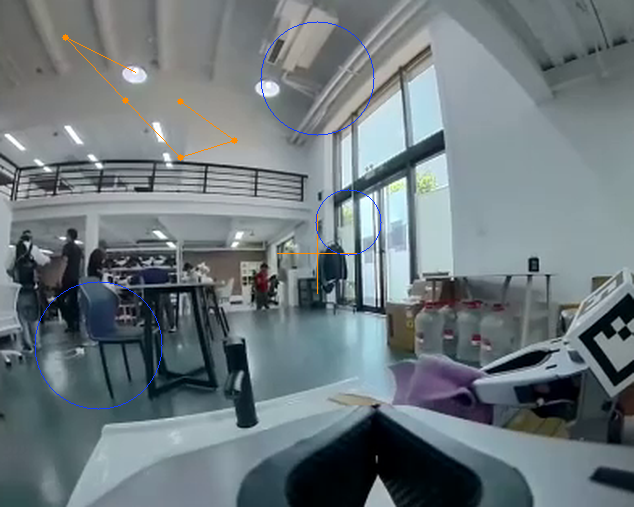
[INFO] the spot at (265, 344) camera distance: 2.75 m.
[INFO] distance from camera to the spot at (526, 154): 1.70 m.
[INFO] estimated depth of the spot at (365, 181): 4.54 m.
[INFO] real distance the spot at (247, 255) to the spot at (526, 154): 7.20 m.
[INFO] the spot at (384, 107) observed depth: 4.24 m.
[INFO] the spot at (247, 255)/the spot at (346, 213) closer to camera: The spot at (346, 213).
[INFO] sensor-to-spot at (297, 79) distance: 4.99 m.
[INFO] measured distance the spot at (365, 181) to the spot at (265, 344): 3.38 m.
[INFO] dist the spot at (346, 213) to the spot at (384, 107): 2.33 m.
